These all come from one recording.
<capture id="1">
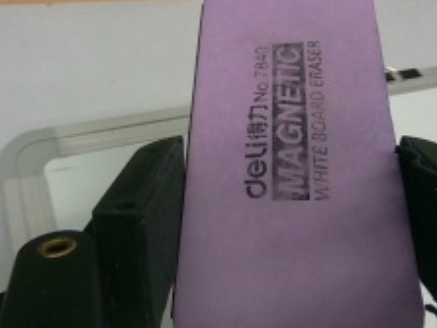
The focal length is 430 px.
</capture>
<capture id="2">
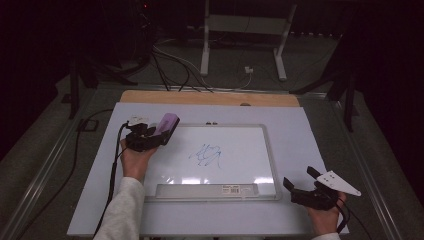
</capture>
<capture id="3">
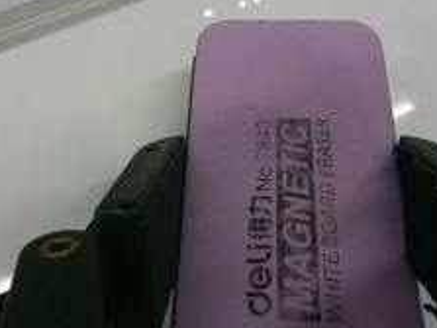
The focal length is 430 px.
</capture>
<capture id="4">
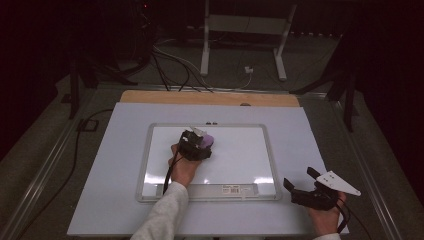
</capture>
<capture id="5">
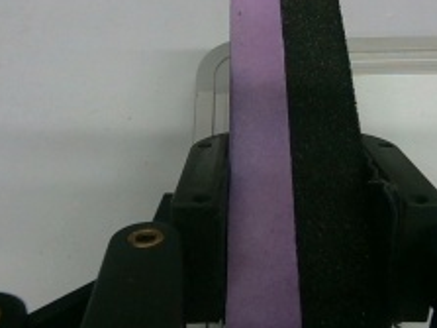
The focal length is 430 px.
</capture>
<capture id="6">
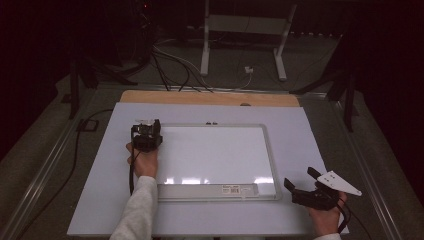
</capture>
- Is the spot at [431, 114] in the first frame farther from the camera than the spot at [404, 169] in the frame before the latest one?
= Yes.
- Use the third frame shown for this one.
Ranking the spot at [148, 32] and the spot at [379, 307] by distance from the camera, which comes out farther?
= spot at [148, 32]
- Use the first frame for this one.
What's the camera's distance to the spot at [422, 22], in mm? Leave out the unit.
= 348
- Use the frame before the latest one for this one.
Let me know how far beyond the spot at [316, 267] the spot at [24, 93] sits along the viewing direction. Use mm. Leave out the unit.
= 109
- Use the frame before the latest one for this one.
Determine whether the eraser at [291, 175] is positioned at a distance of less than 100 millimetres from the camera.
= Yes.
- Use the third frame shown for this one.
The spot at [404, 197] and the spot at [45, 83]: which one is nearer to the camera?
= spot at [404, 197]
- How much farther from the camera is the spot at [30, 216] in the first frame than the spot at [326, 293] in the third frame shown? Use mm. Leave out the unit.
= 102
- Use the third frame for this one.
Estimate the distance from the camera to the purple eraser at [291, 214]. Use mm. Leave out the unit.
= 85
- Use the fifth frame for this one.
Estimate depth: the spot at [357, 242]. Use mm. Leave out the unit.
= 70
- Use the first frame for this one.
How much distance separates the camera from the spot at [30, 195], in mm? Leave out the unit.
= 186
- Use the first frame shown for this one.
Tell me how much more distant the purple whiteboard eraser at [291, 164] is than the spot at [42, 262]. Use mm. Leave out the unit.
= 28
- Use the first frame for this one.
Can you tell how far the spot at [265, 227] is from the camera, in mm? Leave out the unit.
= 91
